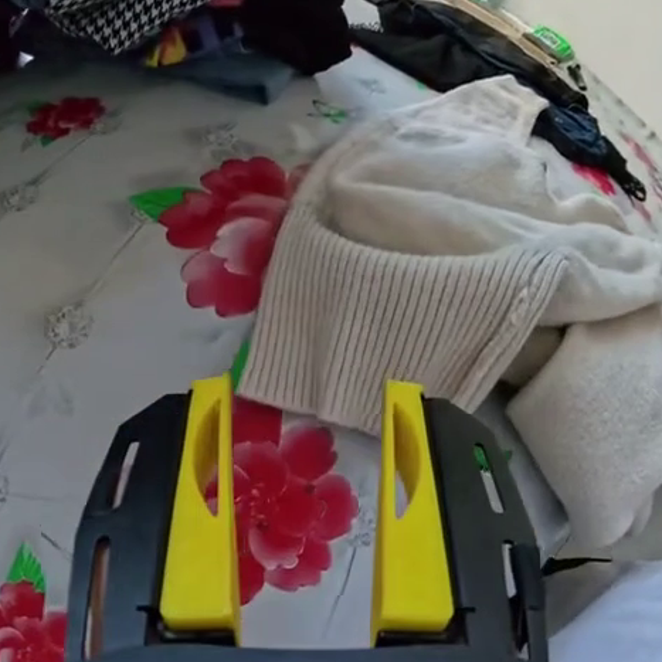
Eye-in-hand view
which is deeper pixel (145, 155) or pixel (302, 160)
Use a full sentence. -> Given pixel (145, 155) and pixel (302, 160), the farther one from the lens is pixel (302, 160).
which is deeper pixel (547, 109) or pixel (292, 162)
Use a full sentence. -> Given pixel (547, 109) and pixel (292, 162), the farther one from the lens is pixel (547, 109).
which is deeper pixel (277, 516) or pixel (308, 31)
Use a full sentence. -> Given pixel (277, 516) and pixel (308, 31), the farther one from the lens is pixel (308, 31).
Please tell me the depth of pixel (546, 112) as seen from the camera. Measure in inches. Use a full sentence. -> In this image, the depth of pixel (546, 112) is roughly 32.6 in.
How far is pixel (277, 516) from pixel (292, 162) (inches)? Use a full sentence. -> Measured point to point, pixel (277, 516) and pixel (292, 162) are 14.2 in apart.
